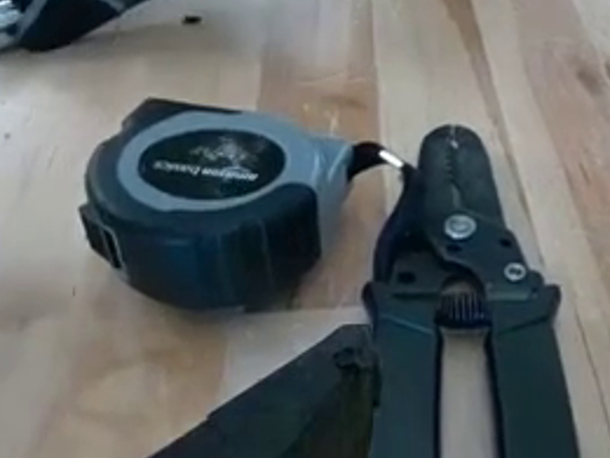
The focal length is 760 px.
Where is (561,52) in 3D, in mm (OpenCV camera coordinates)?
(101, -70, 287)

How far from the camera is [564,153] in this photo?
243mm

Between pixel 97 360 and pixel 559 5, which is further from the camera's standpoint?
pixel 559 5

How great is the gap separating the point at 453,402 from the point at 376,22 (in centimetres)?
18.8

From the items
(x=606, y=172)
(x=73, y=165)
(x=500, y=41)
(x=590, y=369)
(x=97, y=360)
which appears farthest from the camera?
(x=500, y=41)

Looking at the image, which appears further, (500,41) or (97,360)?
(500,41)

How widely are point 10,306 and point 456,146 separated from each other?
0.445 feet

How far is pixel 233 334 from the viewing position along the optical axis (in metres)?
0.207

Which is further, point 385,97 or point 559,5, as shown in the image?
point 559,5

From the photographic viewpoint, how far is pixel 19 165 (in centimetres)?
27.1

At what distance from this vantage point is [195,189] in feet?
0.654

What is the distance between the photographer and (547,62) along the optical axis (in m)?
0.284

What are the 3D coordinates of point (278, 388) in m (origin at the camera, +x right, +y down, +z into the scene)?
(-0.003, 0.017, 0.084)

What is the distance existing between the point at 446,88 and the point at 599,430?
148 millimetres

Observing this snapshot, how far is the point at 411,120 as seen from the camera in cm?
26.5

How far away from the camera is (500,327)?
183 millimetres

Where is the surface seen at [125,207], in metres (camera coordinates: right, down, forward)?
(-0.042, -0.005, 0.196)

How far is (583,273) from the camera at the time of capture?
0.205m

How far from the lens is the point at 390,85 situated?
283 mm

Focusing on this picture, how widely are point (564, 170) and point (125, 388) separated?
0.145 meters

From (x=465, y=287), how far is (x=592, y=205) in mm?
58

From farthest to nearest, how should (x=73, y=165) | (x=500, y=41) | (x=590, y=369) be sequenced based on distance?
(x=500, y=41) → (x=73, y=165) → (x=590, y=369)

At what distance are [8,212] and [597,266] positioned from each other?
0.180 m
